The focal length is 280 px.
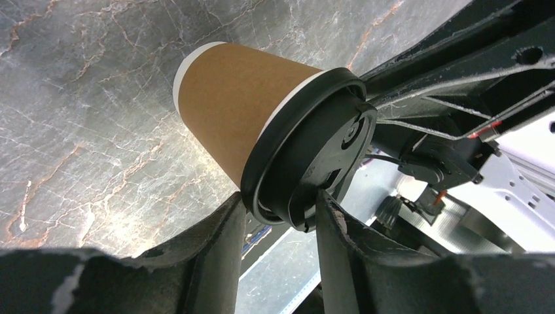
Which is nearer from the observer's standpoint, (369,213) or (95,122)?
(95,122)

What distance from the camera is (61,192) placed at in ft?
0.522

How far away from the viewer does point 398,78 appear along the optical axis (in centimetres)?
15.8

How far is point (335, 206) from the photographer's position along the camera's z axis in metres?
0.113

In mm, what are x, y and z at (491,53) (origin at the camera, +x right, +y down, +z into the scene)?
(98, -49, 132)

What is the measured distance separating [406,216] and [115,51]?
14.669ft

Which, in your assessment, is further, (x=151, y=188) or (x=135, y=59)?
(x=151, y=188)

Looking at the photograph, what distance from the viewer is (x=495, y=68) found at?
0.130 metres

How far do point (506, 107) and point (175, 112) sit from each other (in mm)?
196

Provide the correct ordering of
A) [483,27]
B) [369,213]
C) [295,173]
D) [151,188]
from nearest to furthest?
[295,173] → [483,27] → [151,188] → [369,213]

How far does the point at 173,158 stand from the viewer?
0.668ft

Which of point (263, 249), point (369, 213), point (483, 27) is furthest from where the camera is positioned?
point (369, 213)

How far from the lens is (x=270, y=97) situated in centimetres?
12.3

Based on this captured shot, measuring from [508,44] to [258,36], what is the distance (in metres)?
0.144

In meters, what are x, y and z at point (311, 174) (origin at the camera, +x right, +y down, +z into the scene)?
(0.013, 0.007, 0.122)

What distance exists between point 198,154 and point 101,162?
0.067 metres

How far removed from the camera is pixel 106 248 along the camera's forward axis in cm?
20.3

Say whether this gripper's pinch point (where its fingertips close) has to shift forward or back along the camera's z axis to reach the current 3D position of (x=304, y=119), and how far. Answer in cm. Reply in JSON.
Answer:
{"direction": "back", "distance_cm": 3.3}

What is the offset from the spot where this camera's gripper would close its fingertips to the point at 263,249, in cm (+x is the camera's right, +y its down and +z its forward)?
(-2.4, 10.9, 24.5)

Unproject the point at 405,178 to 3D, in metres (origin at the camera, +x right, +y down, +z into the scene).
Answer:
(0.344, 0.058, 0.787)

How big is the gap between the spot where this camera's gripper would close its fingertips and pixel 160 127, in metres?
0.092

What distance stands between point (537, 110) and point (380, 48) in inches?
8.28

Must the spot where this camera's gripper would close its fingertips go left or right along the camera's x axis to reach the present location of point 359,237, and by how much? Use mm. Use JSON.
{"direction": "right", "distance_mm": 25}

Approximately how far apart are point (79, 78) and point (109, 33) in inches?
1.03

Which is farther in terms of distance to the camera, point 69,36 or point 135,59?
point 135,59

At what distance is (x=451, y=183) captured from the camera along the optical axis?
0.343 metres

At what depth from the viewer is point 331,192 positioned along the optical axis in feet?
0.512
